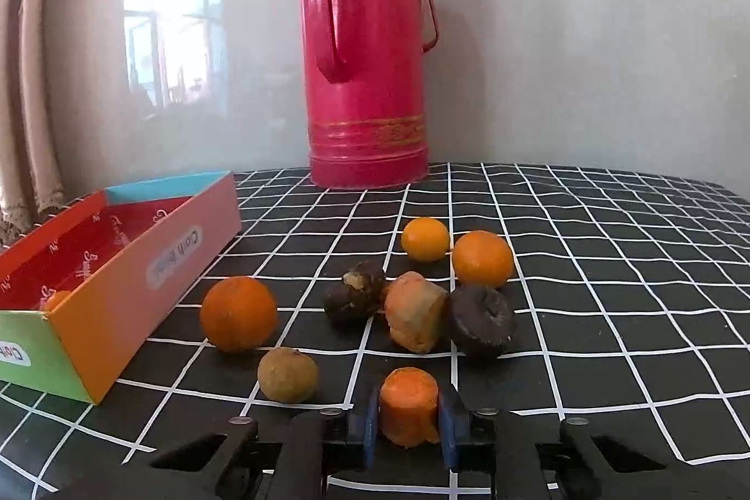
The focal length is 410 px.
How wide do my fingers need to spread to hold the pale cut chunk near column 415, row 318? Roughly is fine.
I'd say 3 centimetres.

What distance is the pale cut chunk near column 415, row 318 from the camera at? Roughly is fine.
The pale cut chunk near column 415, row 318 sits about 18 centimetres away.

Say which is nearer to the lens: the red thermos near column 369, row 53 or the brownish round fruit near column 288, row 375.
The brownish round fruit, I think.

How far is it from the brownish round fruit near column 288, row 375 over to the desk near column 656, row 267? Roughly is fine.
I'd say 27 centimetres.

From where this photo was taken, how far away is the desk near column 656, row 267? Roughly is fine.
Looks like 27 centimetres.

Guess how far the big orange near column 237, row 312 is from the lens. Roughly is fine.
It's about 19 centimetres away.

